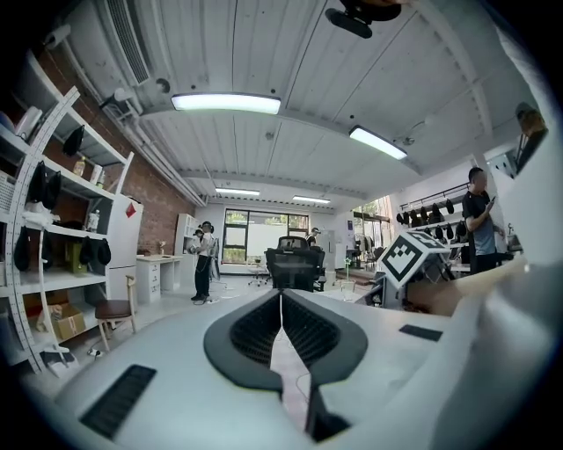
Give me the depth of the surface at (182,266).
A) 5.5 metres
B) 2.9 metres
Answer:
B)
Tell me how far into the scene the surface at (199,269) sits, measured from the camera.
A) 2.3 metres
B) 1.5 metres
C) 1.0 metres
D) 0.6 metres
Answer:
A)
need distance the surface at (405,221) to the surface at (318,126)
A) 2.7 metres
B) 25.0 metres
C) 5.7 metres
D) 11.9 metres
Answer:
A)
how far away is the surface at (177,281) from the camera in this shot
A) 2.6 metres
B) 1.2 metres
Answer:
A)
